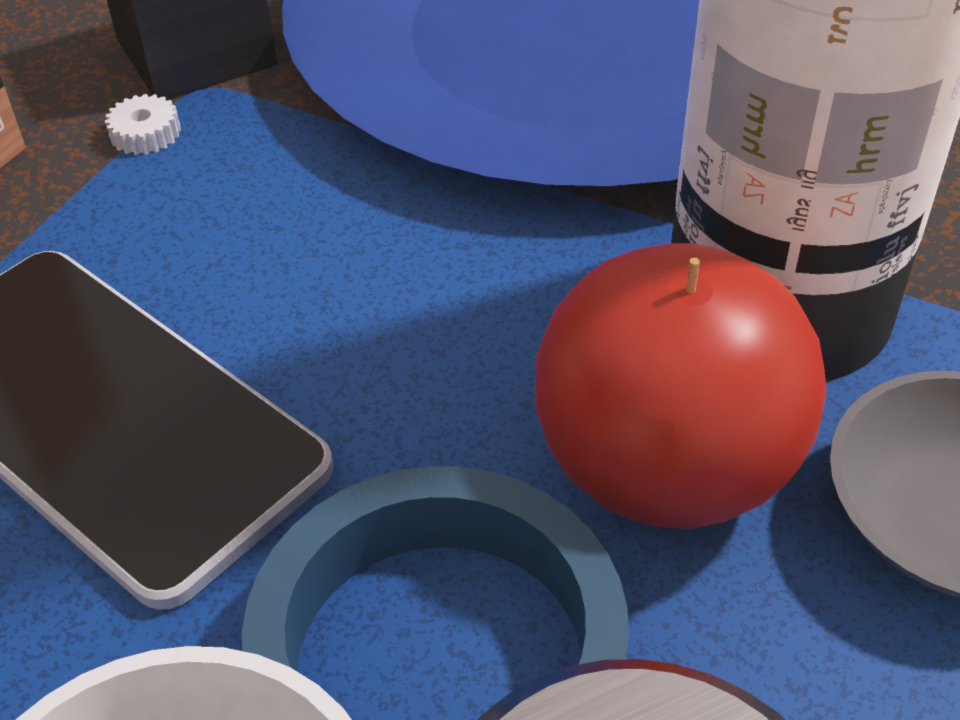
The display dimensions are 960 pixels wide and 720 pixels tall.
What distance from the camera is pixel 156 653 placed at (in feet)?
0.730

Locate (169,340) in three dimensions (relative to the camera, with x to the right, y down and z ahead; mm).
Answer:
(-100, -6, 413)

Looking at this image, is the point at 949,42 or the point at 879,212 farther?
the point at 879,212

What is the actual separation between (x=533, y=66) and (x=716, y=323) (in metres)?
0.227

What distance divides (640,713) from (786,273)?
20.1 cm

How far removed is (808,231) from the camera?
1.176 feet

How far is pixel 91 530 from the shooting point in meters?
0.363

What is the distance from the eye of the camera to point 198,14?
1.632ft

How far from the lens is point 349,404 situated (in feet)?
1.324

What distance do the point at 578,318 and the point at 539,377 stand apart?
0.022 meters

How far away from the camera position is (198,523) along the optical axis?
1.193 feet

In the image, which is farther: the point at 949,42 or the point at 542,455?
the point at 542,455

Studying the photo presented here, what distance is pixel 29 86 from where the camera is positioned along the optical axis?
52.5cm

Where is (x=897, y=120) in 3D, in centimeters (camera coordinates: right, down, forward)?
(10.8, -6.2, 33.1)

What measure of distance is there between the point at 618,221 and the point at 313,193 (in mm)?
113

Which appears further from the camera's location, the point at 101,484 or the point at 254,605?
the point at 101,484

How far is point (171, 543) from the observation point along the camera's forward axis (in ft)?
1.179
